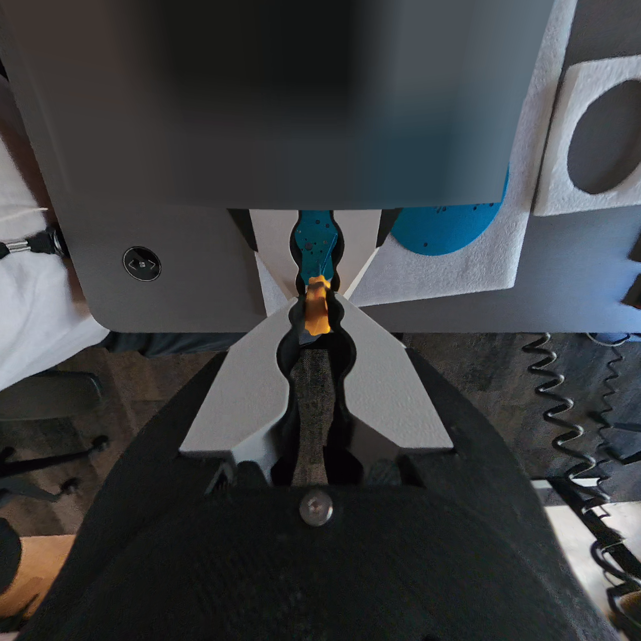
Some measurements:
<question>Is point (616, 256) farther from the camera than the handle at (315, 312), or is it the other way around?</question>
<answer>Point (616, 256)</answer>
<question>Find the distance between the round cut-out at (606, 142) and the bracket at (313, 242). Report lengths in mm.</question>
<answer>289 mm</answer>
<question>Which is further into the scene, the round cut-out at (606, 142) or point (558, 366)?</question>
<answer>Point (558, 366)</answer>
<question>distance camera the bracket at (313, 242)
Report lengths in mm.</question>
<answer>264 mm</answer>
<question>depth from camera for point (481, 439)
Report lengths in mm.</question>
<answer>66 mm</answer>
<question>Which one is less deep in the scene, point (240, 392) or point (111, 243)?</question>
<answer>Point (240, 392)</answer>
<question>Where along the depth axis is point (294, 335), counting from the camera (mm)?</question>
<answer>108 mm</answer>
<question>From this vantage point, how far off is point (131, 278) (mm)?</question>
<answer>270 mm</answer>
